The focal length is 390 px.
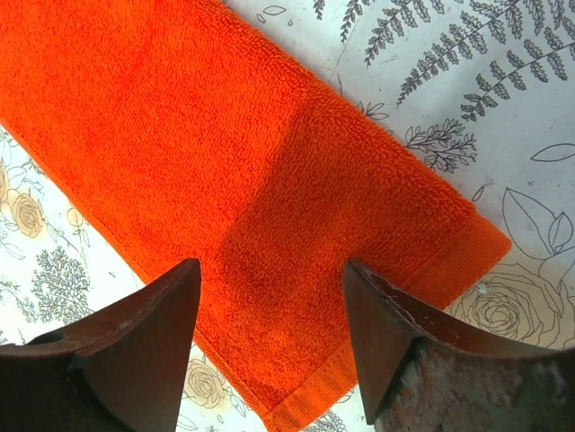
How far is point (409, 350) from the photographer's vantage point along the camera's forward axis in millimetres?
78

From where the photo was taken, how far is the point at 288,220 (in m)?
0.158

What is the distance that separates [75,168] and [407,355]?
0.189 metres

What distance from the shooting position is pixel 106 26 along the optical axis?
0.176 m

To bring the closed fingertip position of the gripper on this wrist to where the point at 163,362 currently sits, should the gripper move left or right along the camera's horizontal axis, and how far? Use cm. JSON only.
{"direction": "left", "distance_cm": 2.6}

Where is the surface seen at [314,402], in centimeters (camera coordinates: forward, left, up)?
(16.8, -1.2, -8.1)

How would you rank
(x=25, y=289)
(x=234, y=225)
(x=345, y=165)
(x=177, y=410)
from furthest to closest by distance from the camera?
(x=25, y=289), (x=234, y=225), (x=345, y=165), (x=177, y=410)

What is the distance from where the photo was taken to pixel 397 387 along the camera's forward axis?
0.085m

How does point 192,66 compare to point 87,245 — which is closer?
point 192,66

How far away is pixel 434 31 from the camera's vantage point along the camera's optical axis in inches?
5.13

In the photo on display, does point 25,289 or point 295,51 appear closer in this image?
point 295,51

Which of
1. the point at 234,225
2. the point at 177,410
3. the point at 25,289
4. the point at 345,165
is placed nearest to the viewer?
the point at 177,410

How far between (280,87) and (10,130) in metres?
0.168

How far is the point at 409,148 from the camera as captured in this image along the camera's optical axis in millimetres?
140

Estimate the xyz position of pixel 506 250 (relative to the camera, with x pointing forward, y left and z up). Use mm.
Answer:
(131, -72, -11)

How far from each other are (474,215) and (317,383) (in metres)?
0.094

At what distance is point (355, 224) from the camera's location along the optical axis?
0.147 meters

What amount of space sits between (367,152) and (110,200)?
131mm

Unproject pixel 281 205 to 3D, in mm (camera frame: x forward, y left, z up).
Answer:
(158, 3, 4)

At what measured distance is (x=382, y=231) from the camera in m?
0.144

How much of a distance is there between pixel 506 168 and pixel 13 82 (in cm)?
24.2

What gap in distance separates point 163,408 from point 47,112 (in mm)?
174

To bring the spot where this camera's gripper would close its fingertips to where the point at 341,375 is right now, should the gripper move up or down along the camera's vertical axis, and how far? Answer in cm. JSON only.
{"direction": "down", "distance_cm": 4.7}

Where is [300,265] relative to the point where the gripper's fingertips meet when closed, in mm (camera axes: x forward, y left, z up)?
(10, -12, -1)

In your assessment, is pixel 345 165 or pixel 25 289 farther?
pixel 25 289

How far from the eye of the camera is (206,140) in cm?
16.6

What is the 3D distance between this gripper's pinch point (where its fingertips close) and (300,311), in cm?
2.8
